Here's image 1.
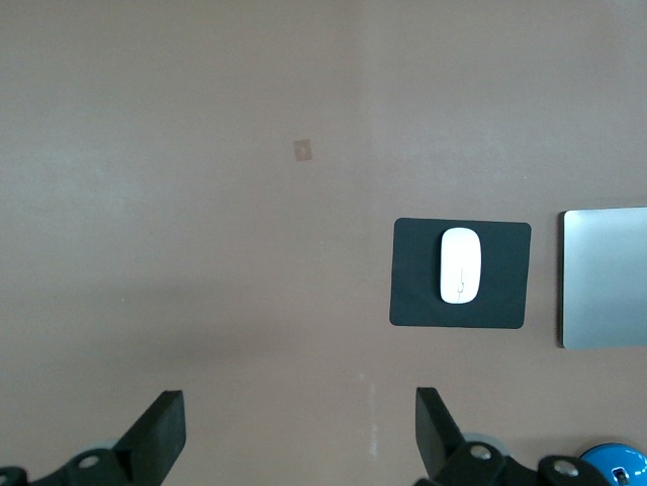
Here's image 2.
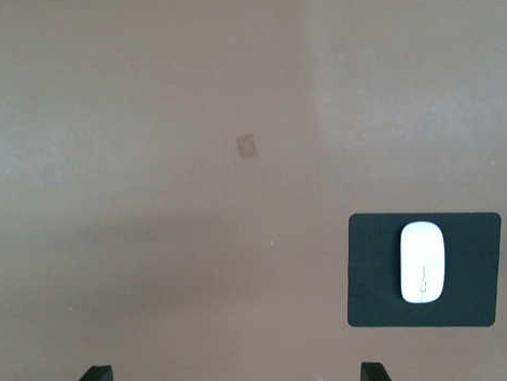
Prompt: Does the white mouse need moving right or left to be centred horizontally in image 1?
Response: left

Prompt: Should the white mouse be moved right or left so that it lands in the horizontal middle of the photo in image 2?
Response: left

